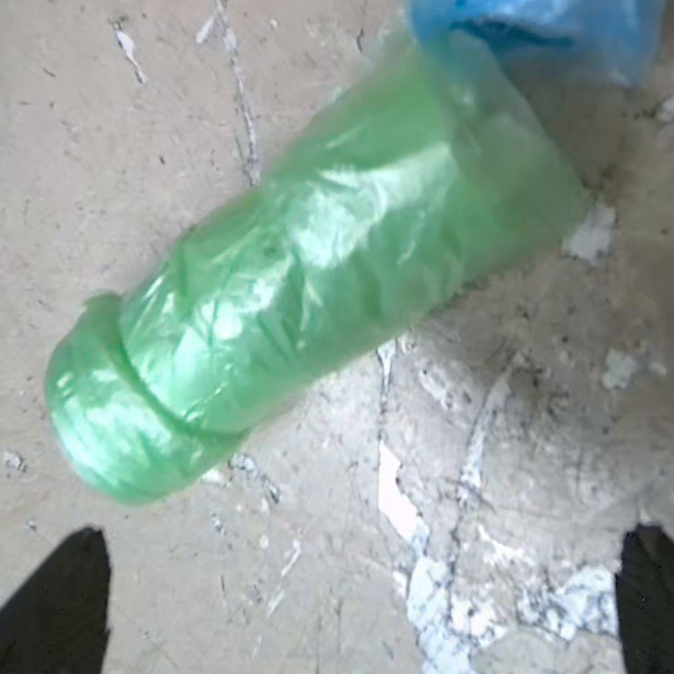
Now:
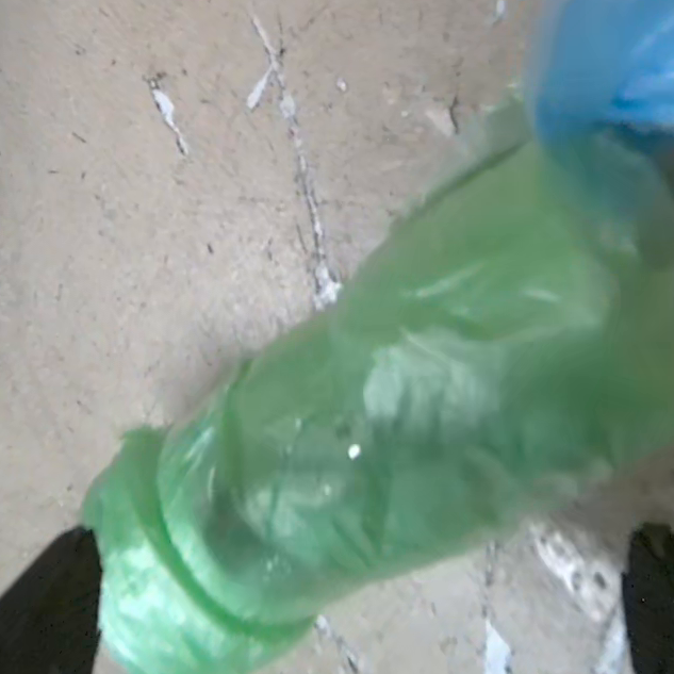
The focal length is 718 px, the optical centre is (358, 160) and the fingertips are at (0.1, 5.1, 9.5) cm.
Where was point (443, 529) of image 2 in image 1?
[343, 324]
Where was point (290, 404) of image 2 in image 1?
[229, 241]
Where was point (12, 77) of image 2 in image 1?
out of view
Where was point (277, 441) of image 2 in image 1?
[219, 267]
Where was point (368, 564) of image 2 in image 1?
[287, 361]
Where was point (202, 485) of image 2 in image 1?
[157, 317]
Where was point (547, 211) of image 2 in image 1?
[416, 78]
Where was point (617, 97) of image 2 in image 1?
out of view
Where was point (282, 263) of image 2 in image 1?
[222, 168]
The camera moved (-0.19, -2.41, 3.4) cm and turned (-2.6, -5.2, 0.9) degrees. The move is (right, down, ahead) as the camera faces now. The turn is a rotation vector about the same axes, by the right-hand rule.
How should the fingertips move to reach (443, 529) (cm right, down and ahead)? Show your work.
Match in image 1: (343, 324)
Lens distortion: small
Corrected for the turn = (343, 324) rotated by (2.6, 5.2, -0.9) degrees = (410, 290)
Disparity in y = 290 - 529 = -239 px
Pixels from centre = 290 - 160 = 130 px
Depth = (focal length × move down - pixels from centre × move ahead) / disparity = (718 × (-2.41) - 130 × 3.4) / (-239) = (-1730.38 - 442) / (-239) = -2172.38 / (-239) = 9.1 cm
Right of the camera ≈ 1.1 cm
Down from the camera ≈ 4.4 cm
Offset = (right, down, depth) - fingertips = (1.1, 4.4, 9.1) - (0.1, 5.1, 9.5) = (1.0, -0.7, -0.4) cm
Between the fingers? yes
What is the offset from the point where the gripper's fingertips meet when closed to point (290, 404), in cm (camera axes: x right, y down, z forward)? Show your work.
Match in image 1: (229, 241)
Lens distortion: small
Corrected for the turn = (229, 241) rotated by (2.6, 5.2, -0.9) degrees = (297, 209)
Disparity in y = 209 - 404 = -195 px
Pixels from centre = 209 - 160 = 49 px
Depth = (focal length × move down - pixels from centre × move ahead) / disparity = (718 × (-2.41) - 49 × 3.4) / (-195) = (-1730.38 - 166.6) / (-195) = -1896.98 / (-195) = 9.7 cm
Right of the camera ≈ -0.9 cm
Down from the camera ≈ 3.1 cm
Offset = (right, down, depth) - fingertips = (-0.9, 3.1, 9.7) - (0.1, 5.1, 9.5) = (-1.0, -2.0, 0.2) cm
Between the fingers? maybe
